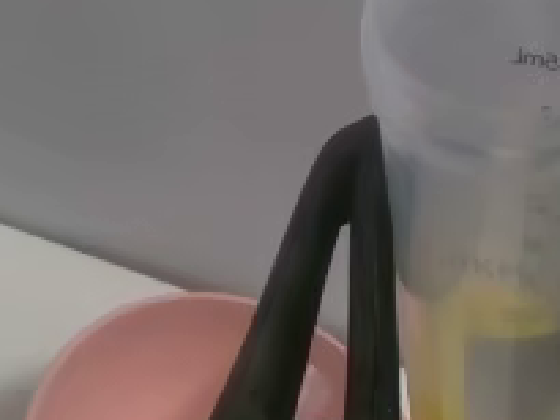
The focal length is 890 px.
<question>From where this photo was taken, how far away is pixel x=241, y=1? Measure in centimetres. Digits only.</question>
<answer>33.4</answer>
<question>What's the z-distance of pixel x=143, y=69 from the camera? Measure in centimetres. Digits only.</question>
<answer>36.1</answer>
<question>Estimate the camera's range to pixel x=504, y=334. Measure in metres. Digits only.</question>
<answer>0.113</answer>
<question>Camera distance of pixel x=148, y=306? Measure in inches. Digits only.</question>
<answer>13.2</answer>
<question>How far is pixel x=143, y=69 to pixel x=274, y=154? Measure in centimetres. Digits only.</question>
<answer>6.4</answer>
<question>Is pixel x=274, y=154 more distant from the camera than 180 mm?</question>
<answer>yes</answer>
